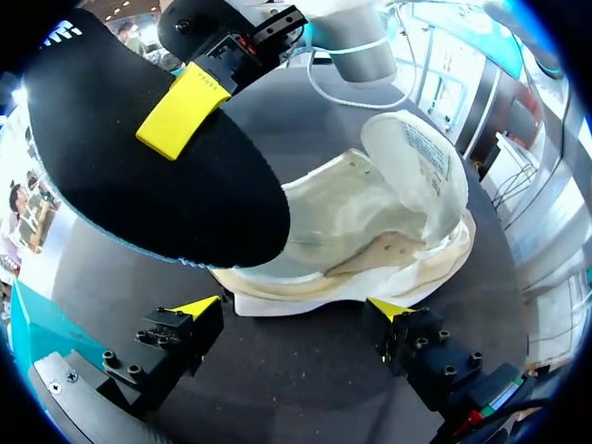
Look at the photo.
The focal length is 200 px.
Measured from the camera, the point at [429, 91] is 211.6 cm away.
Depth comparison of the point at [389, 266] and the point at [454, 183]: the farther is the point at [389, 266].
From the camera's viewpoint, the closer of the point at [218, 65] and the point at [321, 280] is the point at [218, 65].
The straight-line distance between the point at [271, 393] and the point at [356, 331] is 10.3 cm.
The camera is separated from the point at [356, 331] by 16.5 cm.
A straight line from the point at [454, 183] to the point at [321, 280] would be 8.5 cm long.
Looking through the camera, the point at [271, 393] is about 13.3 cm away.
